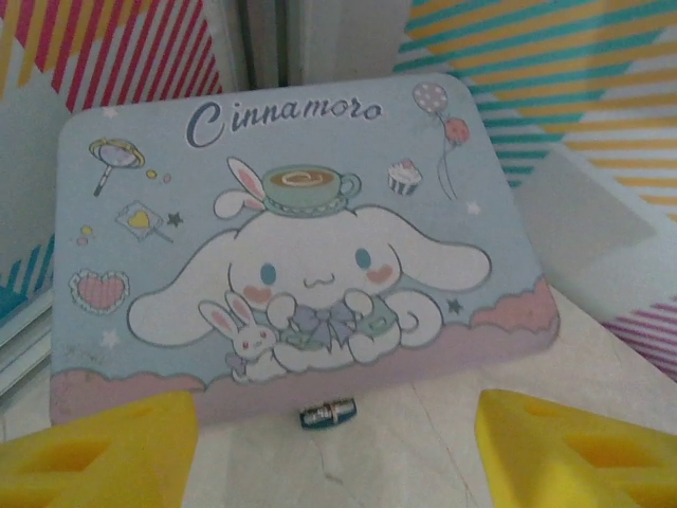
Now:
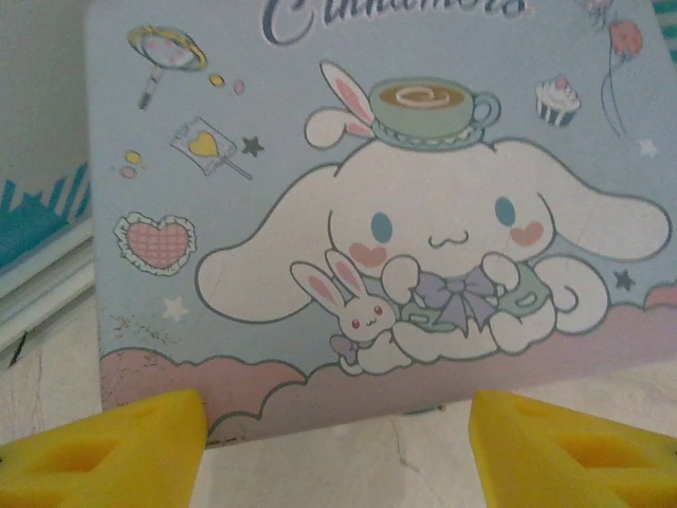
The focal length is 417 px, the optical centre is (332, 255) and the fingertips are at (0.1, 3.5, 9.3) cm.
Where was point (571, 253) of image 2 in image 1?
[413, 287]
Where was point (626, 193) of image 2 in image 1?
[457, 241]
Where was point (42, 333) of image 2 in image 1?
[7, 402]
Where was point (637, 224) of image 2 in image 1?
[465, 264]
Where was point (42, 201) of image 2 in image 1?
[2, 283]
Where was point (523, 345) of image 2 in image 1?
[374, 357]
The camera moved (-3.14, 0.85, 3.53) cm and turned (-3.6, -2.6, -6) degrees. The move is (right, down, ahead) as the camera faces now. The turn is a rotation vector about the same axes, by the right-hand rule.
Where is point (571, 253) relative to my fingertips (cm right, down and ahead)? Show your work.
Match in image 1: (413, 287)
Lens distortion: small
Corrected for the turn = (413, 287) rotated by (3.6, 2.6, 6) degrees = (430, 270)
Parallax in x = 430 - 571 = -141 px
Pixels from centre = 430 - 332 = 98 px
Depth = (focal length * move right - pixels from centre * move ahead) / parallax = (417 * (-3.14) - 98 * 3.53) / (-141) = (-1309.38 - 345.94) / (-141) = -1655.32 / (-141) = 11.7 cm
Right of the camera = (x - centre x) * depth / focal length = (571 - 332) * 11.7 / 417 = 6.7 cm
Down from the camera = (y - centre y) * depth / focal length = (253 - 255) * 11.7 / 417 = -0.1 cm
From the fingertips = (right, down, depth) - fingertips = (6.7, -0.1, 11.7) - (0.1, 3.5, 9.3) = (6.6, -3.6, 2.4) cm
Between the fingers? no
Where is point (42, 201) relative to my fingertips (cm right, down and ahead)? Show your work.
Match in image 1: (2, 283)
Lens distortion: small
Corrected for the turn = (2, 283) rotated by (3.6, 2.6, 6) degrees = (32, 224)
Parallax in y = 224 - 201 = 23 px
Pixels from centre = 224 - 255 = -31 px
Depth = (focal length * move down - pixels from centre * move ahead) / parallax = (417 * 0.85 - (-31) * 3.53) / 23 = (354.45 - (-109.43)) / 23 = 463.88 / 23 = 20.2 cm
Right of the camera ≈ -14.3 cm
Down from the camera ≈ -2.6 cm
From the fingertips = (right, down, depth) - fingertips = (-14.3, -2.6, 20.2) - (0.1, 3.5, 9.3) = (-14.4, -6.1, 10.9) cm
Between the fingers? no
